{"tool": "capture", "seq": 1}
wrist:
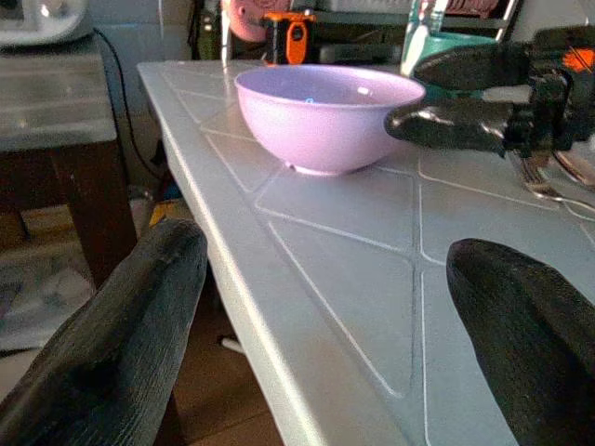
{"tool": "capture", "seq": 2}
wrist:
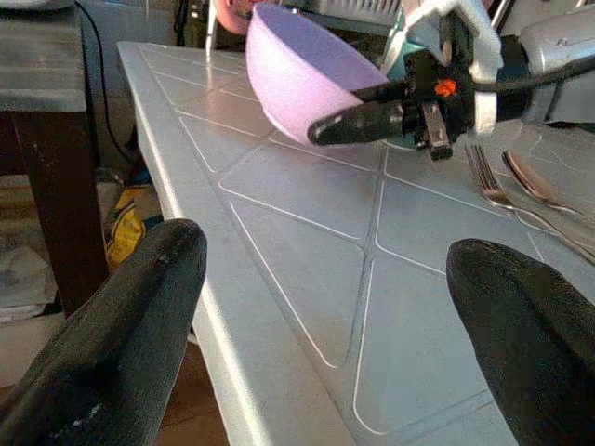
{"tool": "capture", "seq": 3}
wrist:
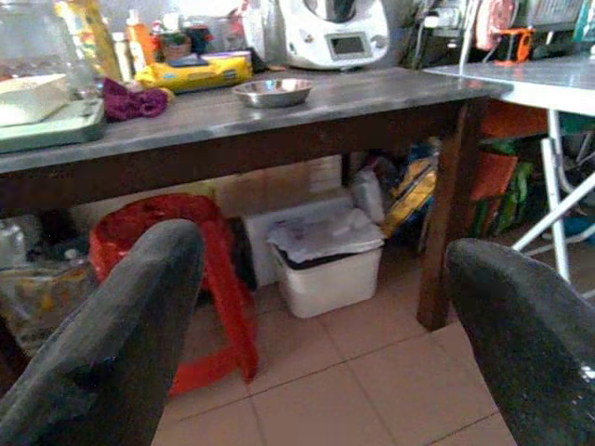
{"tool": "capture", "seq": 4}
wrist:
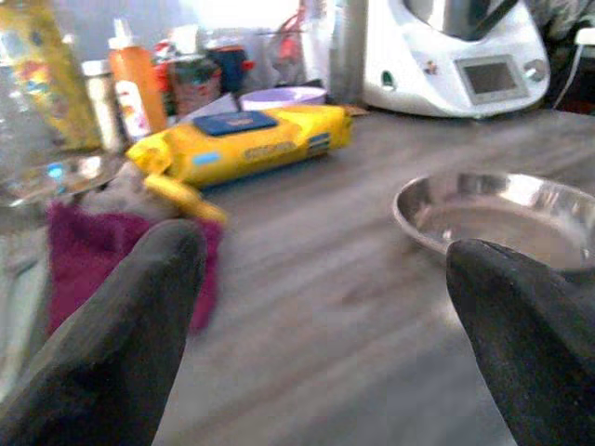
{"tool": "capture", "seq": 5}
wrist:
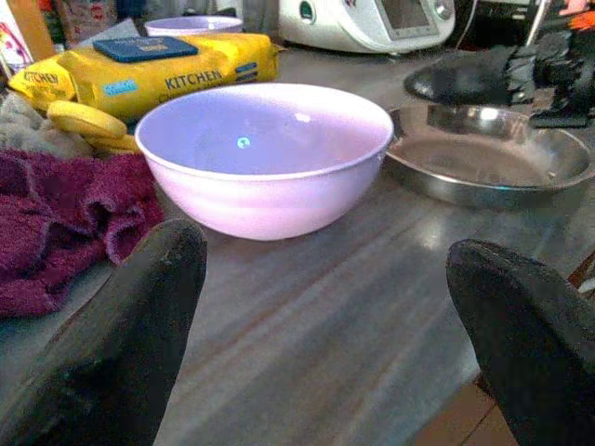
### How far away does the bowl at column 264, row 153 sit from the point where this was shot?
Approx. 0.26 m.

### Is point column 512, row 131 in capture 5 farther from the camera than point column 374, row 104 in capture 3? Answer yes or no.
No.

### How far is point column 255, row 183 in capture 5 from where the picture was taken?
Approx. 0.16 m.

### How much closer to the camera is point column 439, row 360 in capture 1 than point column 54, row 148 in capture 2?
0.23 m.

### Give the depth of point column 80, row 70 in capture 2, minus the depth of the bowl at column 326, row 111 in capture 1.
0.20 m.

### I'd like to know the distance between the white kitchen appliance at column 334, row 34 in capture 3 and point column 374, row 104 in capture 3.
Approx. 0.46 m.

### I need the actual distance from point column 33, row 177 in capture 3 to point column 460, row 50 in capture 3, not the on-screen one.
Approx. 1.11 m.

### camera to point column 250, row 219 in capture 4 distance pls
Approx. 0.34 m.

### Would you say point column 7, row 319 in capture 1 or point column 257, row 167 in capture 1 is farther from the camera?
Point column 7, row 319 in capture 1.

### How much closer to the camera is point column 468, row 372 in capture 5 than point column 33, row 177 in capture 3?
0.37 m.

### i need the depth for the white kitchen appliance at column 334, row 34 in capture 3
Approx. 1.00 m.

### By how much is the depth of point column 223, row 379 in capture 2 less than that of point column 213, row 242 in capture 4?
0.12 m.

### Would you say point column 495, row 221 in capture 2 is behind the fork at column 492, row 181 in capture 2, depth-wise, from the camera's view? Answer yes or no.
No.

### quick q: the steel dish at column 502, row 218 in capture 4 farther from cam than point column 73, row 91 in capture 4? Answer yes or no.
No.

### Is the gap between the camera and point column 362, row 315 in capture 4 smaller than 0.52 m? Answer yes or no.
Yes.

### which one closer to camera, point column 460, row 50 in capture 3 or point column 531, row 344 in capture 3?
Point column 531, row 344 in capture 3.

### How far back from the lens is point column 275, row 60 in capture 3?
Approx. 1.19 m.

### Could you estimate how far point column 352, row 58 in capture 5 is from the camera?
Approx. 0.60 m.

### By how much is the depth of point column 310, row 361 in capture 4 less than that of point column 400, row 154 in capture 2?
0.15 m.

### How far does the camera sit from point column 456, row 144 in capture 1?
Approx. 0.20 m.

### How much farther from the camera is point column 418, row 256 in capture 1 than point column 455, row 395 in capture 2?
0.07 m.

